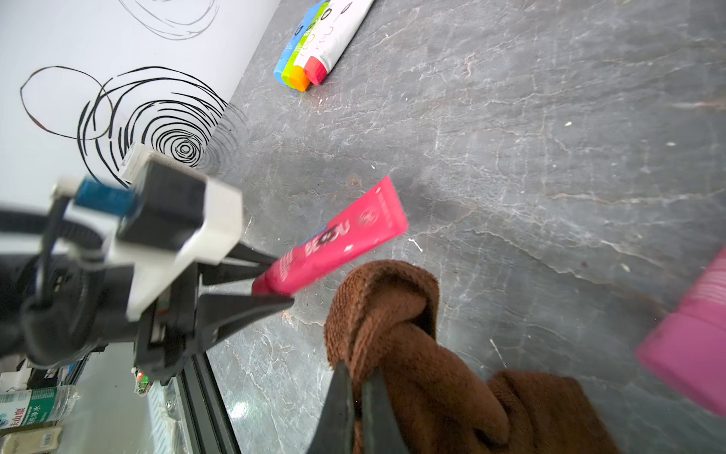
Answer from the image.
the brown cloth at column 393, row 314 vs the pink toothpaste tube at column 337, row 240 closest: the brown cloth
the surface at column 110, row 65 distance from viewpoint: 49.4 cm
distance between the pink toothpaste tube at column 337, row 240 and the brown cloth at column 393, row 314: 10.4 cm
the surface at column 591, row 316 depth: 13.2 cm
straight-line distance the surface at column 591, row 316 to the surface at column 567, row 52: 16.5 cm
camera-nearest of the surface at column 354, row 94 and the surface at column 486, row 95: the surface at column 486, row 95
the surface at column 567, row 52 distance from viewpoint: 17.7 cm
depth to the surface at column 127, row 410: 41.0 cm
